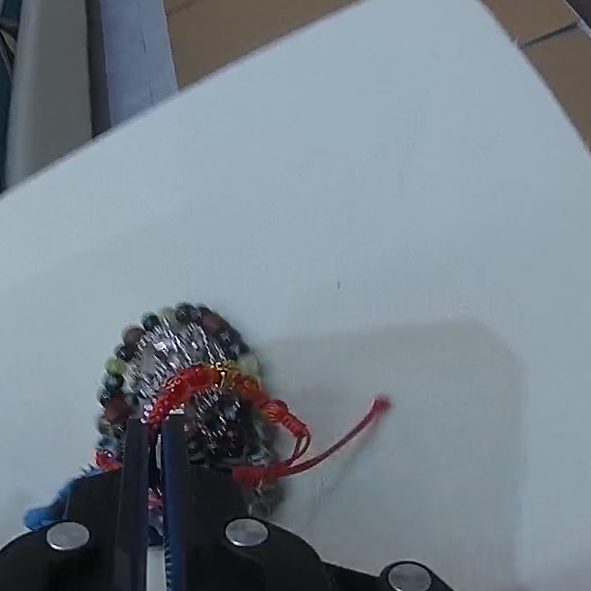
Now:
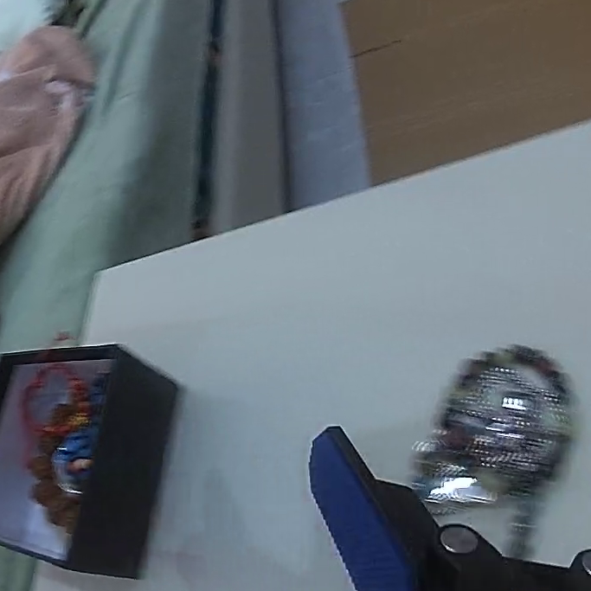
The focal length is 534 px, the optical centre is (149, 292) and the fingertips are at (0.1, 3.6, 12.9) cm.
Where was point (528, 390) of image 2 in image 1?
[181, 347]
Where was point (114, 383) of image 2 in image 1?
out of view
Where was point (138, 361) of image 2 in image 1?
out of view
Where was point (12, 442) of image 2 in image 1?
out of view
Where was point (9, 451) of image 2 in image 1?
out of view
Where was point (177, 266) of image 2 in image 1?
out of view
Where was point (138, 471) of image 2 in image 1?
out of view
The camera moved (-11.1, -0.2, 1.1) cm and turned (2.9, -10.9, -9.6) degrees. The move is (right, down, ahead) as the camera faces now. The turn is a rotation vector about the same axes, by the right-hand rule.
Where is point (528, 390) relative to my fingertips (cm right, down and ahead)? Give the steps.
Match in image 1: (181, 347)
Lens distortion: too large to triangulate
Depth ~ 18.1 cm
Right of the camera ~ 16.0 cm
Down from the camera ~ 4.1 cm
From the fingertips = (right, down, depth) - fingertips = (16.0, 4.1, 18.1) - (0.1, 3.6, 12.9) = (15.9, 0.5, 5.2) cm
Is that point where the fingertips would close? no
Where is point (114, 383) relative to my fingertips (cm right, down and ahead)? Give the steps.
Match in image 1: out of view, so can't triangulate
Depth ~ 26.4 cm
Right of the camera = (x - centre x) * depth / focal length = (114 - 149) * 26.4 / 534 = -1.7 cm
Down from the camera = (y - centre y) * depth / focal length = (383 - 292) * 26.4 / 534 = 4.5 cm
From the fingertips = (right, down, depth) - fingertips = (-1.7, 4.5, 26.4) - (0.1, 3.6, 12.9) = (-1.8, 0.9, 13.5) cm
Is that point where the fingertips would close? no
